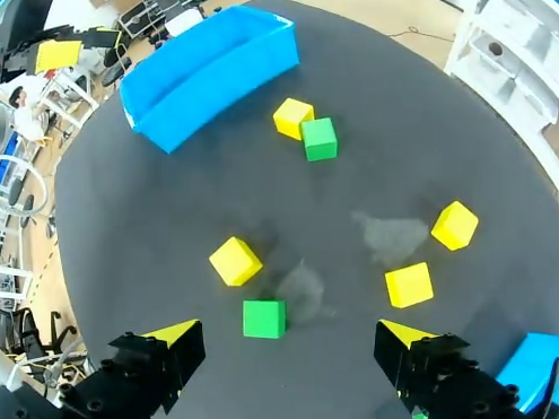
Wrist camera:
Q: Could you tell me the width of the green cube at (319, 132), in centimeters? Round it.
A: ~3 cm.
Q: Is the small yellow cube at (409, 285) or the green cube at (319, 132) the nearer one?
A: The small yellow cube.
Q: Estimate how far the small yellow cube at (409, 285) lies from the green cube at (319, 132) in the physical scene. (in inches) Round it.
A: ~6 in.
